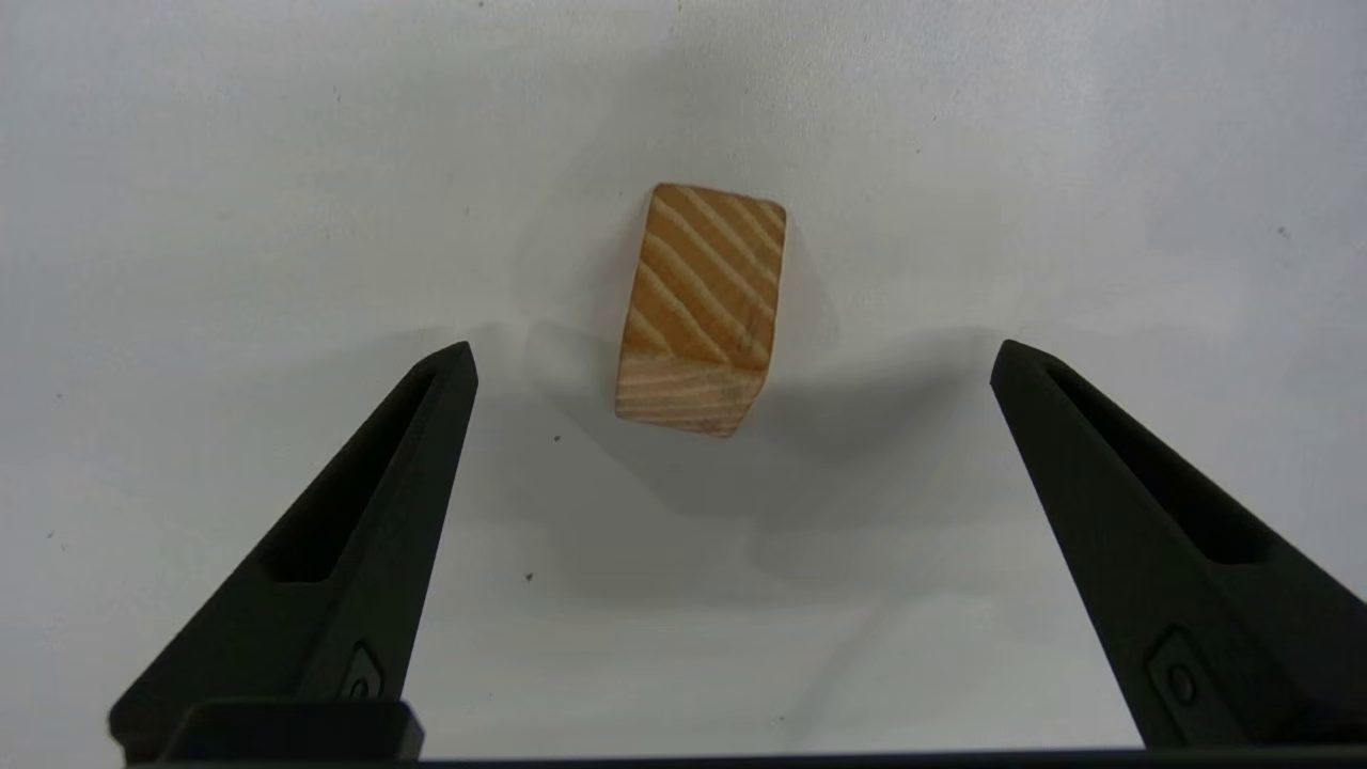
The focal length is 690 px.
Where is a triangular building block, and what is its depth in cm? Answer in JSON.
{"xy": [698, 310], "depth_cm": 11.9}
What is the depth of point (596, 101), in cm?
12.2
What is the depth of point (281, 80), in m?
0.120
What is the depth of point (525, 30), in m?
0.118
